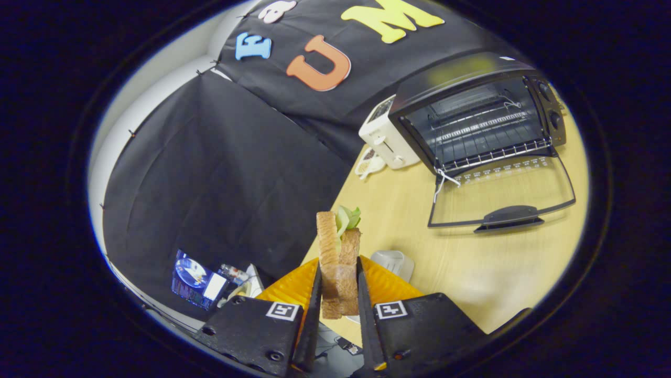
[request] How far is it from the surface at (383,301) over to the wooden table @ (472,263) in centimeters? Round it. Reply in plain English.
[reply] Close to 18cm.
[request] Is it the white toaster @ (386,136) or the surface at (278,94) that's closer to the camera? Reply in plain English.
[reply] That would be the white toaster @ (386,136).
